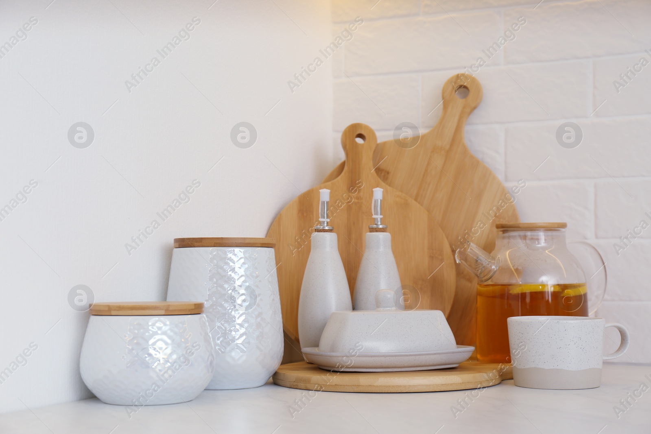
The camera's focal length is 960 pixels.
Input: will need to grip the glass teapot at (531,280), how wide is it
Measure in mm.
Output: 170
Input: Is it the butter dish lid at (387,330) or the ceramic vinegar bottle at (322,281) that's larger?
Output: ceramic vinegar bottle
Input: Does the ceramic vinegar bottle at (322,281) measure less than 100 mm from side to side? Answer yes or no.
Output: Yes.
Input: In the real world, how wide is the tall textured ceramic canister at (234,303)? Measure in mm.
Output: 122
